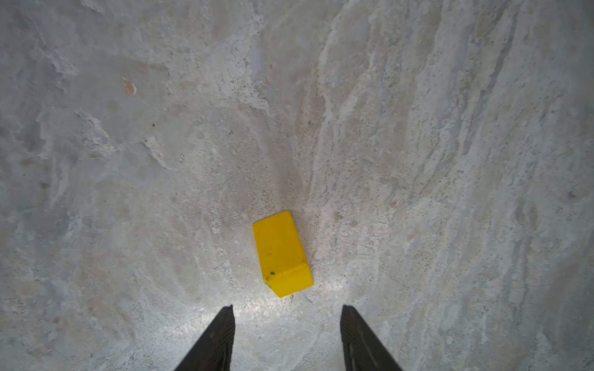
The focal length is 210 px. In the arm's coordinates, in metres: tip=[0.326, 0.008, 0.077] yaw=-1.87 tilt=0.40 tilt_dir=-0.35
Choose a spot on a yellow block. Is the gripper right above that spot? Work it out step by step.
Yellow block: at (281, 254)
Going straight down, the gripper lands at: (282, 282)
Error right in the image ~ -0.001 m
Error up in the image ~ 0.016 m
Image right, in the arm's axes = (cos(yaw), sin(yaw)) = (cos(-1.87), sin(-1.87)) = (-0.295, -0.956)
Image up, in the arm's axes = (-sin(yaw), cos(yaw)) = (0.956, -0.295)
Move = error right * image right + error up * image up = -0.001 * (-0.295, -0.956) + 0.016 * (0.956, -0.295) = (0.016, -0.004) m
Goal = tip + move = (0.326, 0.008) + (0.016, -0.004) = (0.342, 0.004) m
Length of the move = sqrt(0.016**2 + (-0.004)**2) = 0.016 m
Lined up (within 0.02 m)? 0.016 < 0.02, so yes
